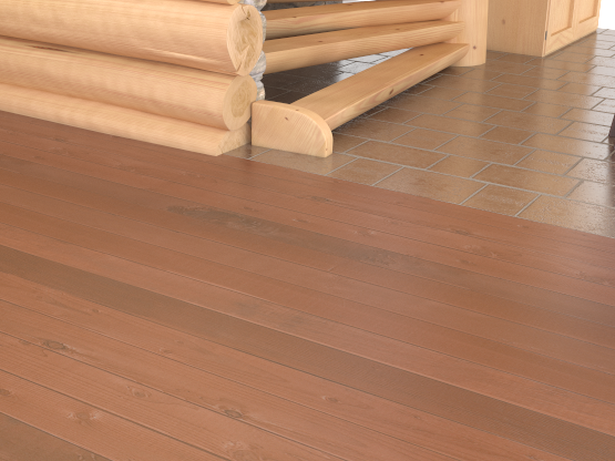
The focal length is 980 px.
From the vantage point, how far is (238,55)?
18.5ft

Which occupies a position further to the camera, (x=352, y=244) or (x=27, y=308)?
(x=352, y=244)

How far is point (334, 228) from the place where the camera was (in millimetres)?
4779

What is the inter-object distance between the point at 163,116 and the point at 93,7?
0.80 meters

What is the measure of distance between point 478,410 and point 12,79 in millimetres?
4490

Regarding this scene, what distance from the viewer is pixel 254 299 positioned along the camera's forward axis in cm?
402

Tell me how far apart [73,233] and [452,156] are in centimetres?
242

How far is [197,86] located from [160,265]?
1802mm

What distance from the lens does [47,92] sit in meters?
6.52

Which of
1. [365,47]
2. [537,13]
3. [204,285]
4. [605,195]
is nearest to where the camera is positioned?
[204,285]

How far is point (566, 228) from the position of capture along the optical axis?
16.0ft

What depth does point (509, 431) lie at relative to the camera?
10.4ft

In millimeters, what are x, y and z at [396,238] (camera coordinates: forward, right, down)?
(4684, 422, 38)

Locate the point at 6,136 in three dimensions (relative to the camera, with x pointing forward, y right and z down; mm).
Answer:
(6055, -1866, -580)

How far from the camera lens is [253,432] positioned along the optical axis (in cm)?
313

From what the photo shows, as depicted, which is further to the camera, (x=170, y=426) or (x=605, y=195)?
(x=605, y=195)

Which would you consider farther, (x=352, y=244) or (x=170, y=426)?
(x=352, y=244)

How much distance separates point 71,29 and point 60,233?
200 centimetres

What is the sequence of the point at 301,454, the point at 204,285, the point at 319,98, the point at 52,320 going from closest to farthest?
the point at 301,454 < the point at 52,320 < the point at 204,285 < the point at 319,98

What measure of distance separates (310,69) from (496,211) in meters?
3.42

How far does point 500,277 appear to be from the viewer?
430 cm

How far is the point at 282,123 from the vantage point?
590cm

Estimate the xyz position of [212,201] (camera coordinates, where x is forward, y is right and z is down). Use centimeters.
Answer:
(509, -49, -15)
